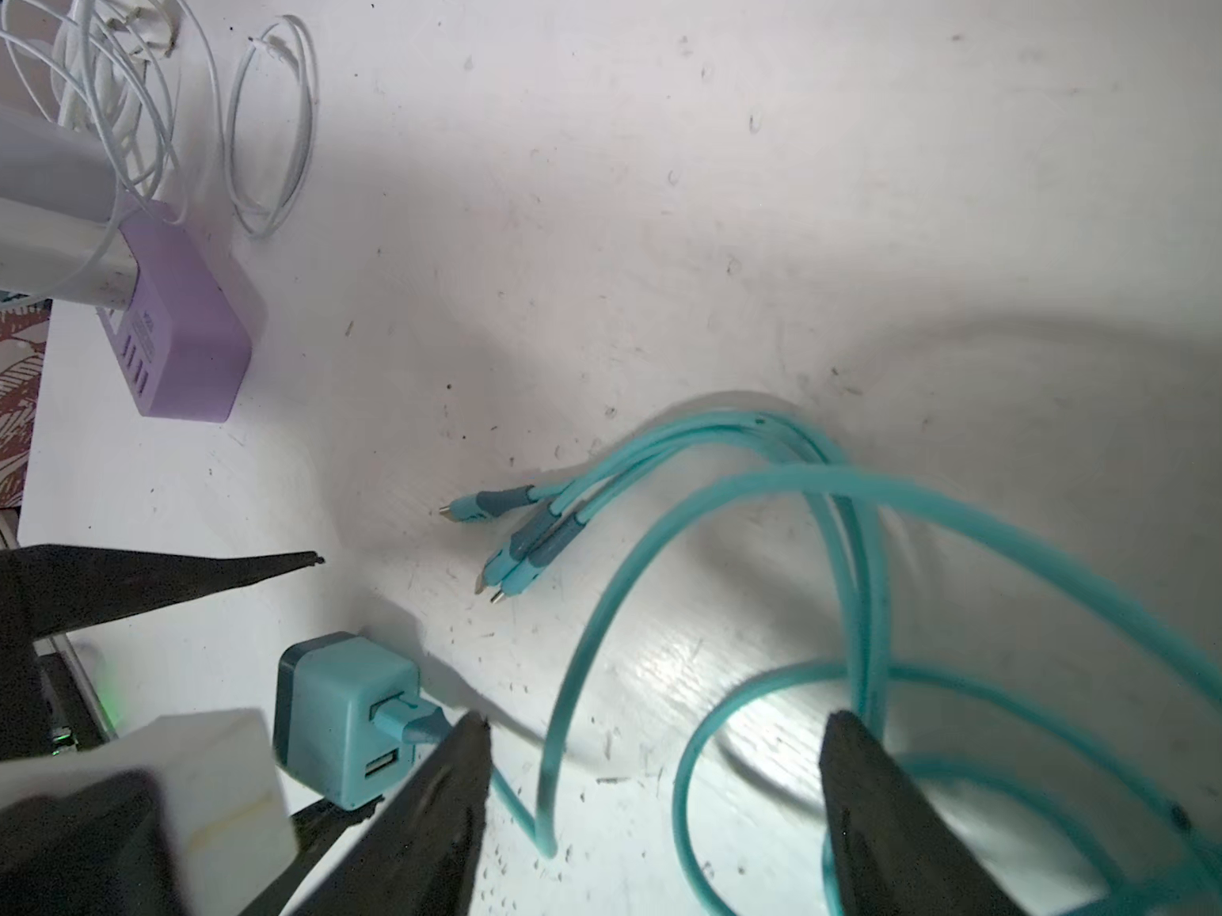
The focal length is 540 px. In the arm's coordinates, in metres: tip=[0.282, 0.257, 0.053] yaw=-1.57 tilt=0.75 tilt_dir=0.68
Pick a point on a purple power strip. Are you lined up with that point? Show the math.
Purple power strip: at (180, 336)
Going straight down, the gripper lands at: (741, 667)
Offset right in the image ≈ -0.255 m
Offset up in the image ≈ 0.105 m
Image right, in the arm's axes = (cos(yaw), sin(yaw)) = (cos(-1.57), sin(-1.57)) = (0.001, -1.000)
Image up, in the arm's axes = (-sin(yaw), cos(yaw)) = (1.000, 0.001)
Move = offset right × image right + offset up × image up = -0.255 × (0.001, -1.000) + 0.105 × (1.000, 0.001) = (0.105, 0.255) m
New position = tip + move = (0.282, 0.257) + (0.105, 0.255) = (0.387, 0.512) m
Distance to move = √(0.105² + 0.255²) = 0.276 m
Lined up (within 0.02 m)? 0.276 ≥ 0.02, so no
